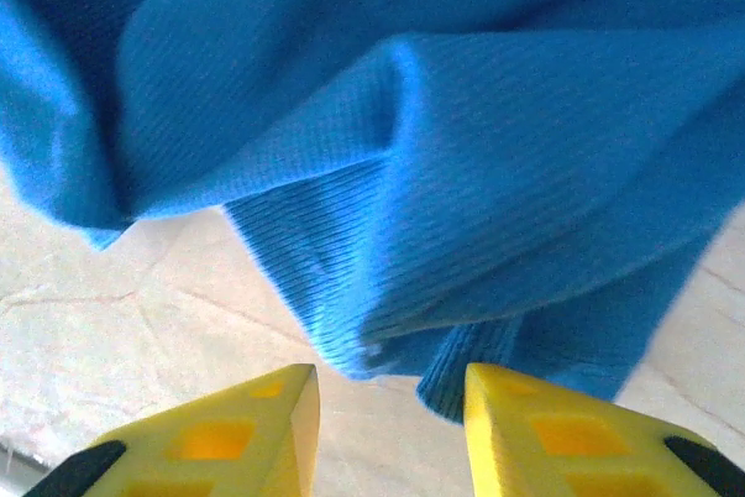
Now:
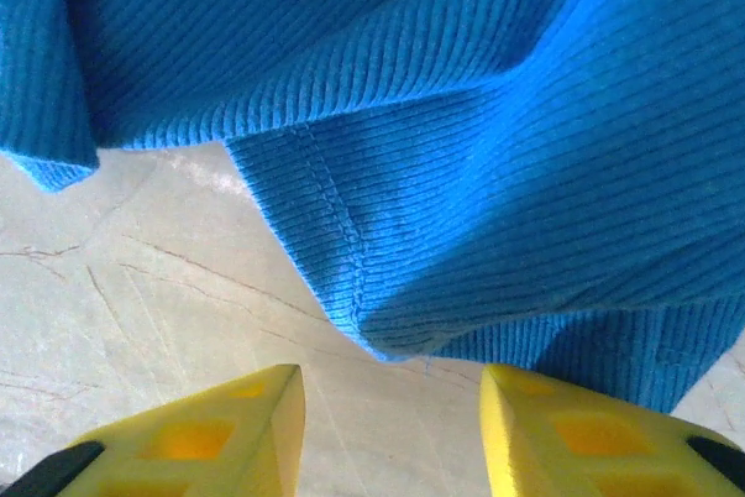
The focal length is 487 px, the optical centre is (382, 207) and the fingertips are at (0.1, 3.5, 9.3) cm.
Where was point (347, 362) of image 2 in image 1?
[335, 382]
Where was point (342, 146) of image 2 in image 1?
[308, 206]
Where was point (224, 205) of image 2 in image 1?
[230, 257]
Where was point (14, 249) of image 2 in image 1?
[92, 295]
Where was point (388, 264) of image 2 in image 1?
[345, 296]
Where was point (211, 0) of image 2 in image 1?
[197, 113]
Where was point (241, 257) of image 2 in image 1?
[247, 297]
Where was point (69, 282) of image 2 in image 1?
[129, 320]
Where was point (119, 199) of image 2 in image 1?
[158, 256]
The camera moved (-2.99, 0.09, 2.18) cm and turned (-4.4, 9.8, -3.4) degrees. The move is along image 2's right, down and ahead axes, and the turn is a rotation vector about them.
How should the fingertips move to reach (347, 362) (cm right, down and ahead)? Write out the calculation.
Match in image 1: (335, 382)
Lens distortion: small
With the camera's turn undone = (335, 382) rotated by (4.4, -9.8, 3.4) degrees = (241, 340)
Disparity in x = 241 - 347 = -106 px
Pixels from centre = 241 - 382 = -141 px
Depth = (focal length × move right - pixels from centre × move ahead) / disparity = (487 × (-2.99) - (-141) × 2.18) / (-106) = (-1456.13 - (-307.38)) / (-106) = -1148.75 / (-106) = 10.8 cm
Right of the camera = (x - centre x) × depth / focal length = (347 - 382) × 10.8 / 487 = -0.8 cm
Down from the camera = (y - centre y) × depth / focal length = (362 - 207) × 10.8 / 487 = 3.4 cm
Offset = (right, down, depth) - fingertips = (-0.8, 3.4, 10.8) - (0.1, 3.5, 9.3) = (-0.9, -0.1, 1.5) cm
Between the fingers? maybe
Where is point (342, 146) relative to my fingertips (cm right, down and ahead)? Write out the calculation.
Match in image 1: (308, 206)
Lens distortion: small
With the camera's turn undone = (308, 206) rotated by (4.4, -9.8, 3.4) degrees = (221, 160)
Disparity in x = 221 - 342 = -121 px
Pixels from centre = 221 - 382 = -161 px
Depth = (focal length × move right - pixels from centre × move ahead) / disparity = (487 × (-2.99) - (-161) × 2.18) / (-121) = (-1456.13 - (-350.98)) / (-121) = -1105.15 / (-121) = 9.1 cm
Right of the camera = (x - centre x) × depth / focal length = (342 - 382) × 9.1 / 487 = -0.7 cm
Down from the camera = (y - centre y) × depth / focal length = (146 - 207) × 9.1 / 487 = -1.1 cm
Offset = (right, down, depth) - fingertips = (-0.7, -1.1, 9.1) - (0.1, 3.5, 9.3) = (-0.8, -4.6, -0.2) cm
Between the fingers? no
